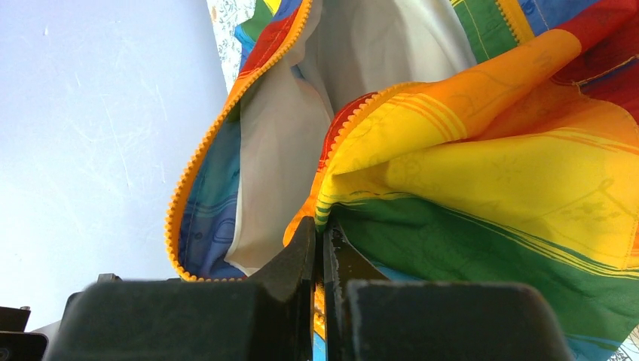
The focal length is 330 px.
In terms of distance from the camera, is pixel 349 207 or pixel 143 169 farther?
pixel 143 169

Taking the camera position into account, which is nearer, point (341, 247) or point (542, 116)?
point (341, 247)

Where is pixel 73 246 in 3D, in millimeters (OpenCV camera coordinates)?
(-468, 117, 605)

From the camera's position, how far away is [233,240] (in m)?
0.160

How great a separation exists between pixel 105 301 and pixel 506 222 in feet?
0.505

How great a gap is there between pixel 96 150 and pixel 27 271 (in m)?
0.244

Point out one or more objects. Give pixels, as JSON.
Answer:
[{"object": "orange toothed zipper", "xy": [195, 162]}]

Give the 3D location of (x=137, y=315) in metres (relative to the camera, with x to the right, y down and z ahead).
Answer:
(-0.018, 0.013, 0.032)

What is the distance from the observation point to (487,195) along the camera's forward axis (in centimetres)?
14.2

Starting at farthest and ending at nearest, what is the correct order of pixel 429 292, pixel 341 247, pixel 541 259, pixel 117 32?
pixel 117 32 > pixel 541 259 > pixel 341 247 > pixel 429 292

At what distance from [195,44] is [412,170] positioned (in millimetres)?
716

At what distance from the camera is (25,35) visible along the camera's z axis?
1.862 feet

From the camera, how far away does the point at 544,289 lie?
0.487 feet

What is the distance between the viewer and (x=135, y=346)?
3.0cm

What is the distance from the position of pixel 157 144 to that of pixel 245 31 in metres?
0.362

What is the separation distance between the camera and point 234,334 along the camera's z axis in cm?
3.1

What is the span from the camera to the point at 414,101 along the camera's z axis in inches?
5.04

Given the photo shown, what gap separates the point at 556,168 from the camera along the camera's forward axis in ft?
0.433
